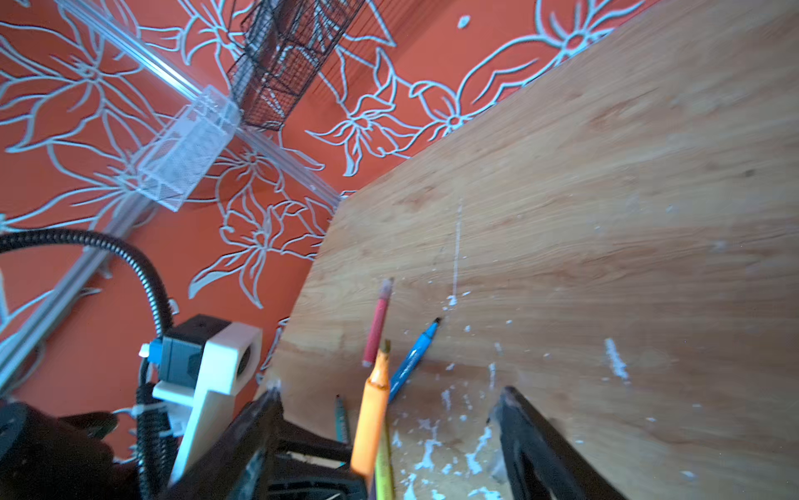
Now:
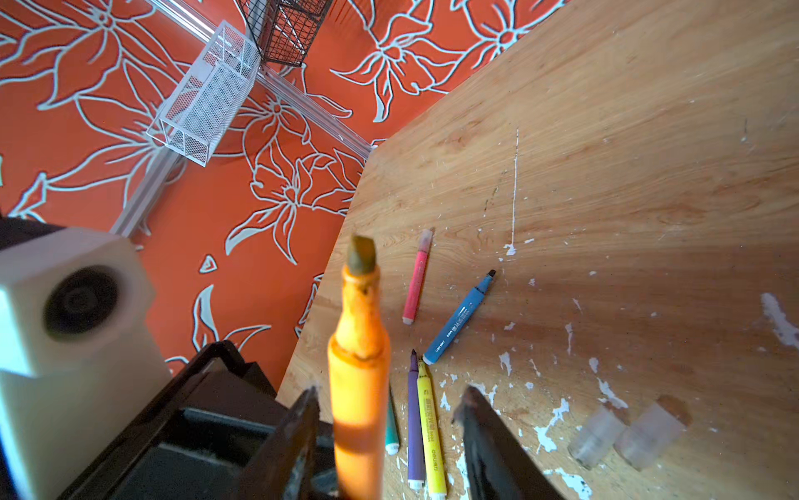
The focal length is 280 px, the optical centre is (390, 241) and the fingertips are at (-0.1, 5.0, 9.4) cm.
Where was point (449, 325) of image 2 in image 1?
[402, 367]
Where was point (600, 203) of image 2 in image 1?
[515, 265]
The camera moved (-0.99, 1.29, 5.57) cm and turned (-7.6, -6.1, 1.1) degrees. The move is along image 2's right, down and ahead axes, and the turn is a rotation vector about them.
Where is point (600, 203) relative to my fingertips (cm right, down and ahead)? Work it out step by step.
Same point in image 1: (515, 265)
Lens distortion: small
With the camera's turn undone = (515, 265) rotated by (7.6, 6.1, -1.1) degrees = (553, 225)
Shift in x = 553 − 600 = -47 px
Pixels from centre = 553 − 390 = 163 px
Depth = (focal length × move right − pixels from centre × move ahead) ÷ shift = (280 × (-0.99) − 163 × 5.57) ÷ (-47) = (-277.2 − 907.91) ÷ (-47) = -1185.11 ÷ (-47) = 25.2 cm
Right of the camera = (x − centre x) × depth ÷ focal length = (600 − 390) × 25.2 ÷ 280 = 18.9 cm
Down from the camera = (y − centre y) × depth ÷ focal length = (203 − 241) × 25.2 ÷ 280 = -3.4 cm
Offset = (right, down, depth) − fingertips = (18.9, -3.4, 25.2) − (-0.1, 5.0, 9.4) = (19.0, -8.4, 15.8) cm
Between the fingers? no
